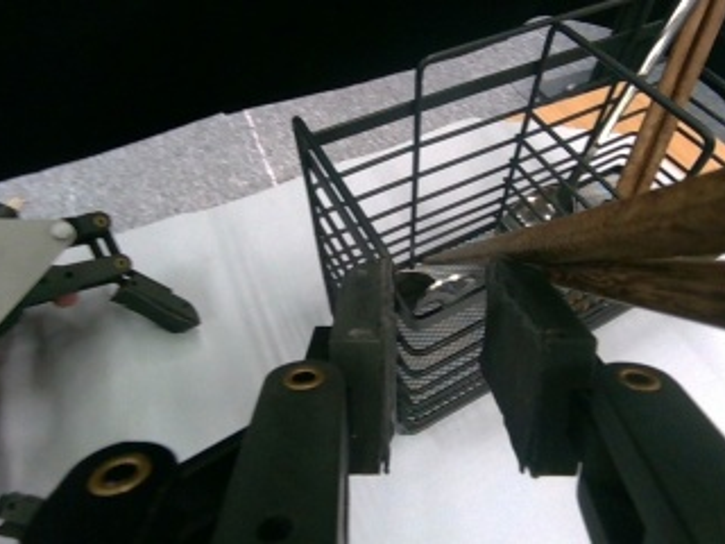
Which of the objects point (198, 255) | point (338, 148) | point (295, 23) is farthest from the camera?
point (338, 148)

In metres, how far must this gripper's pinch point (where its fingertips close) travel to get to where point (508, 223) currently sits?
0.163

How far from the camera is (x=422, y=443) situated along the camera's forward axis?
0.236 m

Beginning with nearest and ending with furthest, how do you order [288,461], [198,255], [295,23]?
1. [288,461]
2. [198,255]
3. [295,23]

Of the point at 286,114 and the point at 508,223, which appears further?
the point at 286,114

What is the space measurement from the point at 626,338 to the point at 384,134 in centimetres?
113.7

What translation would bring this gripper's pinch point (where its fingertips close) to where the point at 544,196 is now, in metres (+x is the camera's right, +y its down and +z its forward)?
(0.077, -0.045, 0.134)

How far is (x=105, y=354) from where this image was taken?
0.270 meters

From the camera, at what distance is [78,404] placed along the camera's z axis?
255 mm

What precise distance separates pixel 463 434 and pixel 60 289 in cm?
19.6

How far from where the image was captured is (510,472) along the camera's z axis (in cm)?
22.7

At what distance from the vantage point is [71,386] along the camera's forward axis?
0.261 meters

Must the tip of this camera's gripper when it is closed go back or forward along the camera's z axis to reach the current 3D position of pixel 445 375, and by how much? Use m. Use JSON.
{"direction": "forward", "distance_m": 0.119}

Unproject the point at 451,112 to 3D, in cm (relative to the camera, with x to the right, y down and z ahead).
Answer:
(24.5, -43.4, 132.4)

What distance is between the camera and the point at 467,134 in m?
0.362

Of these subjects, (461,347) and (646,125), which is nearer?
(646,125)

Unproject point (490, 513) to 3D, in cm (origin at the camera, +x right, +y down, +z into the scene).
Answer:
(5.8, 10.9, 21.7)

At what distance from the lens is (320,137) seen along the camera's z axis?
16.9 cm

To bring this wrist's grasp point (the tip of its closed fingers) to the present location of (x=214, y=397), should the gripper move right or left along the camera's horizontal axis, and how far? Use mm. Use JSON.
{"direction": "left", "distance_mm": 91}

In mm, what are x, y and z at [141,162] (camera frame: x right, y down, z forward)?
(-552, -276, 1271)

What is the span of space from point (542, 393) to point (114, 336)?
26.1 cm

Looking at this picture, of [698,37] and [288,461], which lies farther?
[698,37]

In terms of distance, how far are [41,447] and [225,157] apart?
111.3 cm

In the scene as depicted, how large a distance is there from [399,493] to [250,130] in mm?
1247

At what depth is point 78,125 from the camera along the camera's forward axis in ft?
3.115

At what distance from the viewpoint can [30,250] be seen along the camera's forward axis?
0.168m

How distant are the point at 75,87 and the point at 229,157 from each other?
1.371ft
